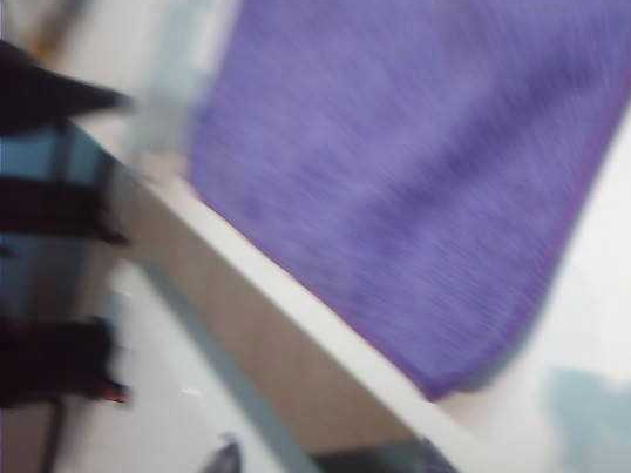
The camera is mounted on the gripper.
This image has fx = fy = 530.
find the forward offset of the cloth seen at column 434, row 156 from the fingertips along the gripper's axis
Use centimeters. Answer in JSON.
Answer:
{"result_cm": 13.3}
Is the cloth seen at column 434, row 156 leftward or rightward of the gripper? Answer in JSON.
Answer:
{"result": "right"}
